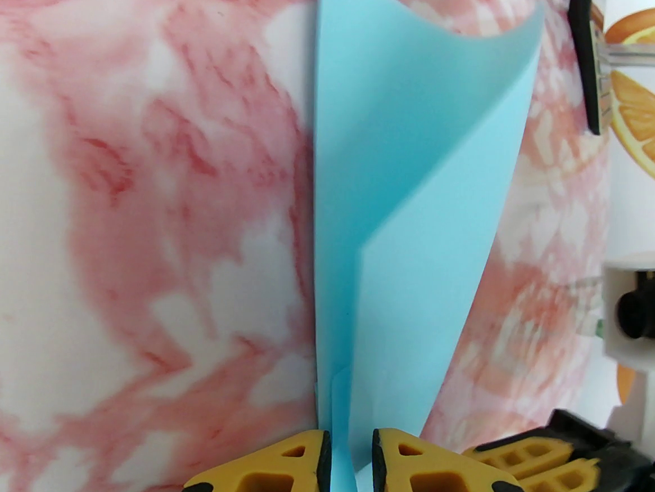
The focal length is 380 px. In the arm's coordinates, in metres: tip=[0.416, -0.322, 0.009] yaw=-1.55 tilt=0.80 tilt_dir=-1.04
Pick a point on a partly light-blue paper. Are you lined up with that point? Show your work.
Partly light-blue paper: pixel (420, 108)
Where the gripper would land if it went straight down: (326, 430)
Gap right in the picture: about 0.030 m
Gap up in the picture: about 0.085 m
Picture right, in the arm's axes = (cos(yaw), sin(yaw)) = (cos(-1.55), sin(-1.55)) = (0.021, -1.000)
Picture up, in the arm's axes = (-sin(yaw), cos(yaw)) = (1.000, 0.021)
Move = gap right * picture right + gap up * picture up = 0.030 * (0.021, -1.000) + 0.085 * (1.000, 0.021) = (0.086, -0.028) m
Goal = tip + move = (0.416, -0.322) + (0.086, -0.028) = (0.502, -0.350) m
Distance to move = sqrt(0.086^2 + (-0.028)^2) = 0.090 m
Lined up (within 0.02 m)? 0.090 >= 0.02, so no
